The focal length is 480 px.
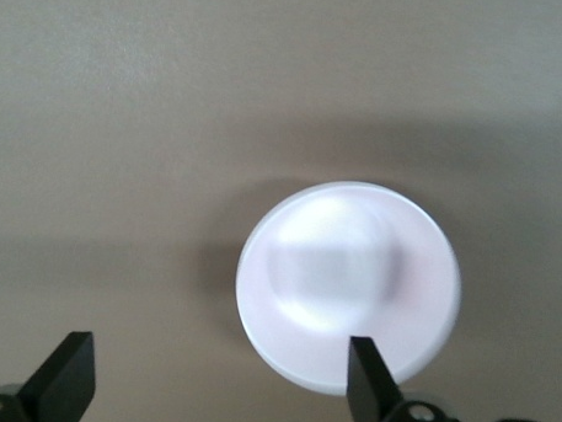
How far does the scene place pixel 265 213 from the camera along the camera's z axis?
28.9cm

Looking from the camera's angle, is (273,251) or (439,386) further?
(439,386)

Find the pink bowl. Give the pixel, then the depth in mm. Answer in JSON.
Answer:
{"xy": [348, 283], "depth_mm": 296}

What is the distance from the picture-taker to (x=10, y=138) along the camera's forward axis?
271 mm

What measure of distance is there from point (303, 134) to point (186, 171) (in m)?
0.073

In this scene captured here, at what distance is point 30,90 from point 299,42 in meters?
0.159

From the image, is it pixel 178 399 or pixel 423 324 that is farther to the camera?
pixel 178 399

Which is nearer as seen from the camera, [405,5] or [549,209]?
[405,5]

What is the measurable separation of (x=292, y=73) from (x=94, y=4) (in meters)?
0.119

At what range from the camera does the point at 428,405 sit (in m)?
0.115

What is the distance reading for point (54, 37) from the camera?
0.261 meters

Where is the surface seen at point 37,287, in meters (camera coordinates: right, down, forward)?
(-0.153, 0.048, 0.292)

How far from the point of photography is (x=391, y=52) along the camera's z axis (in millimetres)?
272

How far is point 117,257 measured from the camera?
290 millimetres

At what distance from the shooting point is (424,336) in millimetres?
281

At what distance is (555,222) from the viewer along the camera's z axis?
299 mm

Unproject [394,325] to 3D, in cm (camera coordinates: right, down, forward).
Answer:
(6.7, 6.8, 29.2)

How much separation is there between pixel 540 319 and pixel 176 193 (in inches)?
9.46
